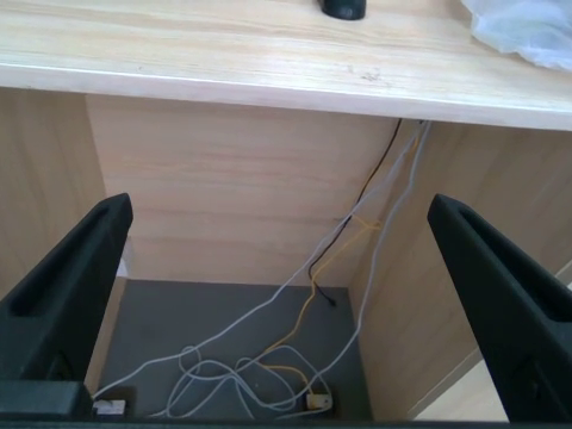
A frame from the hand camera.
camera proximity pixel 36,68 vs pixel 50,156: pixel 36,68
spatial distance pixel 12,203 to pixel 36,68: 13.7 inches
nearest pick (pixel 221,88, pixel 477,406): pixel 221,88
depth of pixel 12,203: 20.9 inches
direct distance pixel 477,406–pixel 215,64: 33.9 inches
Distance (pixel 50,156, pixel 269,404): 31.4 inches
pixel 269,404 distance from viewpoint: 40.5 inches
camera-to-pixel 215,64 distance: 12.1 inches
